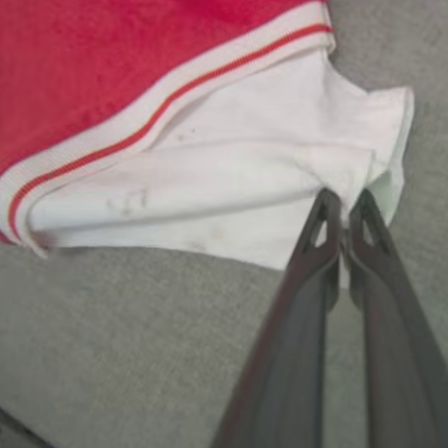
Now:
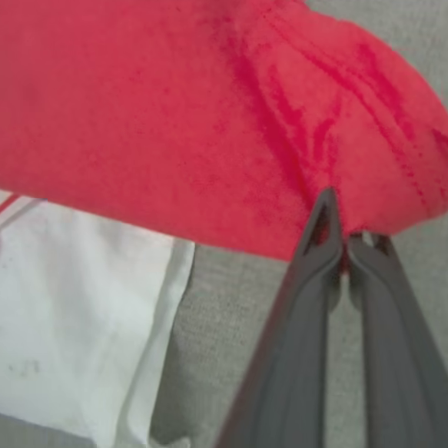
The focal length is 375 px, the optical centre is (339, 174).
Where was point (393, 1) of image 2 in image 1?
out of view
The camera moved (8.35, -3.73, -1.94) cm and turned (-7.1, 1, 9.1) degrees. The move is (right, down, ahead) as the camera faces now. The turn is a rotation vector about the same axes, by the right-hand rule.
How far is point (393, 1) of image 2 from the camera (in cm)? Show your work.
Match in image 1: out of view, so can't triangulate
Estimated depth ≈ 17.4 cm
